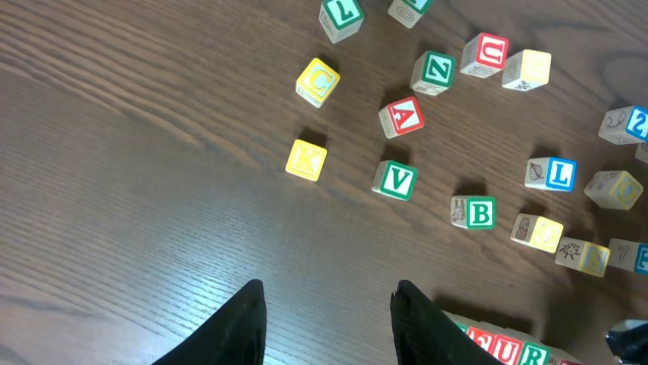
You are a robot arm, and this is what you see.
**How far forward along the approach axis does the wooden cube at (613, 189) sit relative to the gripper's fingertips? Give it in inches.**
8.8

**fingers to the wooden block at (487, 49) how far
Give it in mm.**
311

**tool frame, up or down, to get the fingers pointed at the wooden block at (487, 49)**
up

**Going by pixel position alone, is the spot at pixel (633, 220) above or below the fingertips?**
above

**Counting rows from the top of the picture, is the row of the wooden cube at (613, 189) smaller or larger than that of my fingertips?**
smaller

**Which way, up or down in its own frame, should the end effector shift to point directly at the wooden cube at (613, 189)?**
down

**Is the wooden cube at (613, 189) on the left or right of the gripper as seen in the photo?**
right

